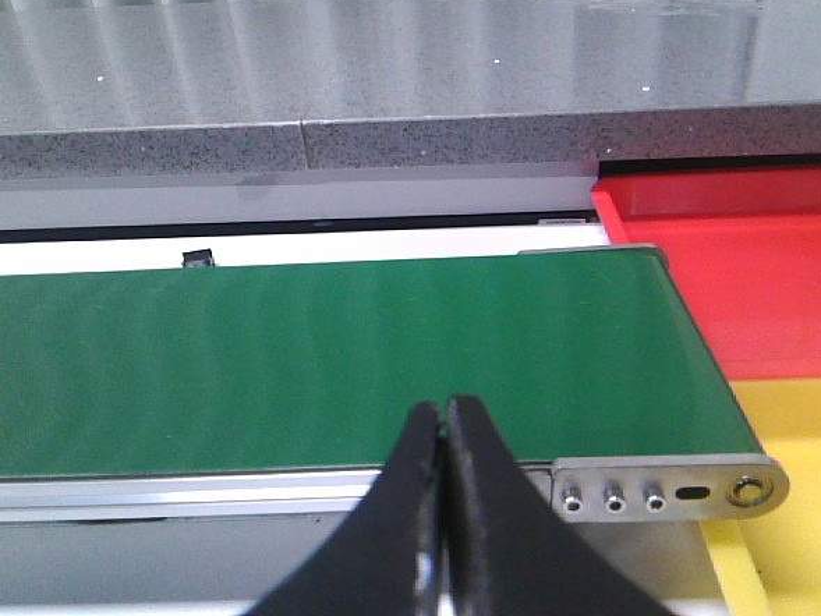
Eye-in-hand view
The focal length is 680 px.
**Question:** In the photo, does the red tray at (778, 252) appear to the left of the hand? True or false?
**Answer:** false

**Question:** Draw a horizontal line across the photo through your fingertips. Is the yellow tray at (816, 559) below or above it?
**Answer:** In the photo, the yellow tray at (816, 559) is below the fingertips.

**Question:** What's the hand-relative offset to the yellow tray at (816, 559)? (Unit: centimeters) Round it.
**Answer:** 14 centimeters to the right, 13 centimeters down and 12 centimeters forward to get there.

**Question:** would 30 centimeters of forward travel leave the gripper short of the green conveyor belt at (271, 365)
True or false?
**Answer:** false

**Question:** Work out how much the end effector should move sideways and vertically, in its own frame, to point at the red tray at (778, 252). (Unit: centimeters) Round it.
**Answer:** The in-plane displacement from the gripper axis to the red tray at (778, 252) amounts to 23 centimeters to the right and 9 centimeters down.

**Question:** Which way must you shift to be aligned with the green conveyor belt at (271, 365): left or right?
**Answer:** Hmm, left.

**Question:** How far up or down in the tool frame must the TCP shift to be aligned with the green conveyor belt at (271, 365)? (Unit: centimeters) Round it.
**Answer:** In the gripper's own frame, the vertical correction needed to align with the green conveyor belt at (271, 365) is 7 centimeters down.

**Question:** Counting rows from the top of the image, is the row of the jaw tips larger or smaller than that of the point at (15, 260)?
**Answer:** The row number is larger for the jaw tips.

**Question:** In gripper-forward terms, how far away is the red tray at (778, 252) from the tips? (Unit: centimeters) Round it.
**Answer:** That'd be 36 centimeters.

